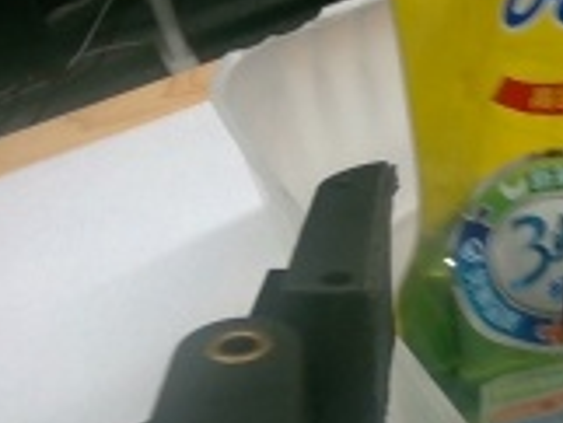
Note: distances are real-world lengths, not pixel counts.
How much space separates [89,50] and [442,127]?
186.7 cm

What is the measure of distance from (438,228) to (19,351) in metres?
0.20

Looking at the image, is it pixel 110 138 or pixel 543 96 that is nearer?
pixel 543 96

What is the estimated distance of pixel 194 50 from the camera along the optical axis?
182.5cm

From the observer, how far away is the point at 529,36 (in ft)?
0.40

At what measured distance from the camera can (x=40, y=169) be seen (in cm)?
38.9

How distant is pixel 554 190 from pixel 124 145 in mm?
289

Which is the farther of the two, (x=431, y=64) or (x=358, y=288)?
(x=431, y=64)

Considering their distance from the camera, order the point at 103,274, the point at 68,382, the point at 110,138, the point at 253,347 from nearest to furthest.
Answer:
1. the point at 253,347
2. the point at 68,382
3. the point at 103,274
4. the point at 110,138

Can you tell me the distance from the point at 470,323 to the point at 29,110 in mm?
1742

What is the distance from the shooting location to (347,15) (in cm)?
22.4

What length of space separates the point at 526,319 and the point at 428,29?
0.198 feet

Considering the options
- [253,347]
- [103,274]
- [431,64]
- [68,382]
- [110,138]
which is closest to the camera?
[253,347]

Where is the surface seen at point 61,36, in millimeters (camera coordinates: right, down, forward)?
(-495, -404, 1924)

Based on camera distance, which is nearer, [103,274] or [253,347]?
[253,347]

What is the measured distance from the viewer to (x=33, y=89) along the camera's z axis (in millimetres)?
1797

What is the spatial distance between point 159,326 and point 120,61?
1660mm

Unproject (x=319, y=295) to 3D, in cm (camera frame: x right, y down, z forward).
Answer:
(0.4, 0.9, 8.4)

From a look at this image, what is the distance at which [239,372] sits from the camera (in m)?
0.07

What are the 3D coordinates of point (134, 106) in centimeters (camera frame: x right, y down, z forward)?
(-7.4, -5.5, 42.5)

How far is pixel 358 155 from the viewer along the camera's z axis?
243 millimetres

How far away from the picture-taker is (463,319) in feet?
0.47

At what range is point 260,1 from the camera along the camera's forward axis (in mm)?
1959
